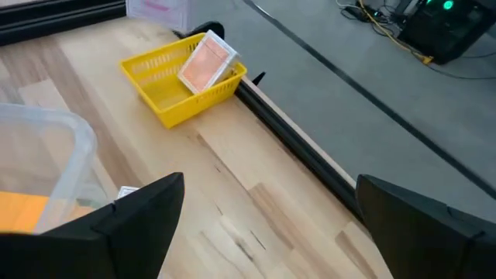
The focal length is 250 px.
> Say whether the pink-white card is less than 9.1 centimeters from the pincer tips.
no
